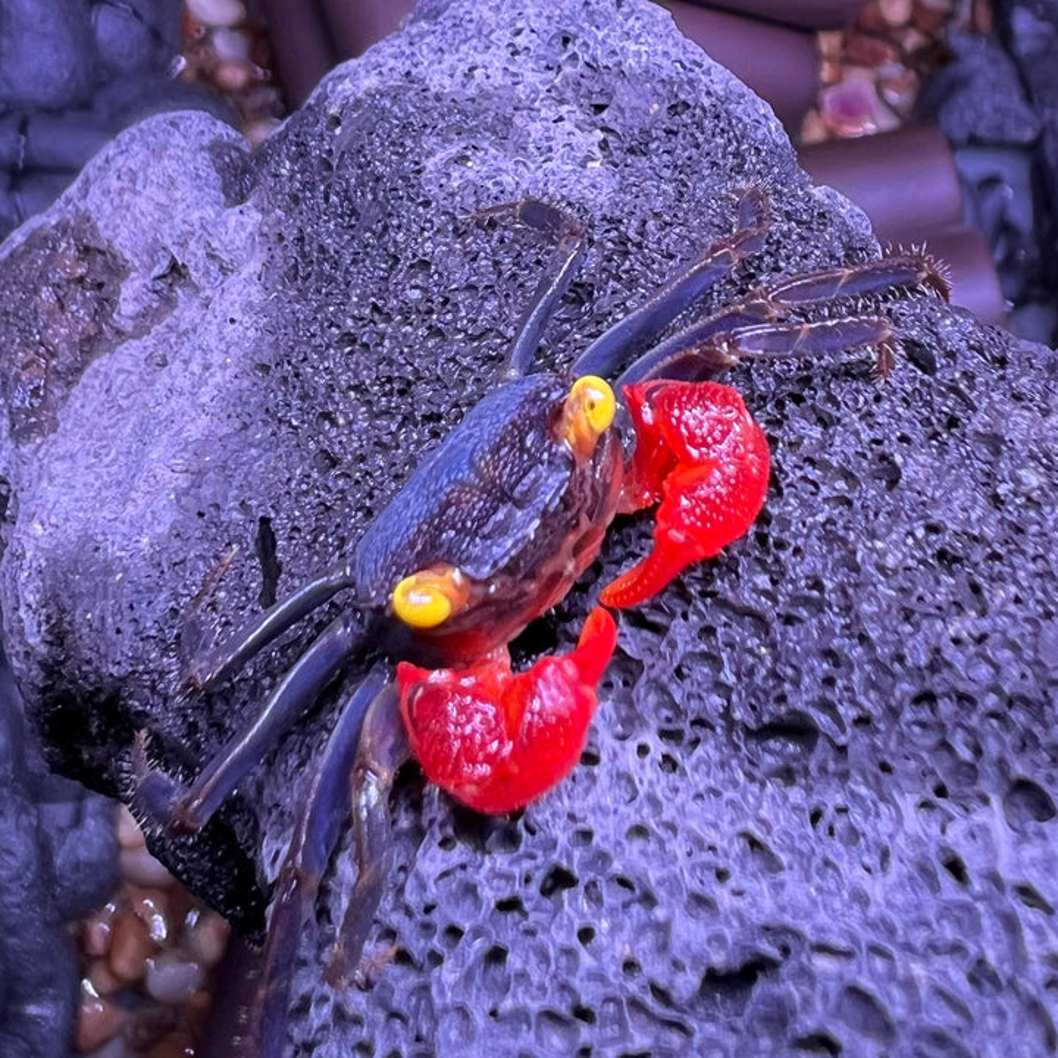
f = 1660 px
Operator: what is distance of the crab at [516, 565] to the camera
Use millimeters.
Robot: about 89 millimeters
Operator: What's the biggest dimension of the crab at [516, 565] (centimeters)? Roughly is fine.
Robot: about 6 centimeters
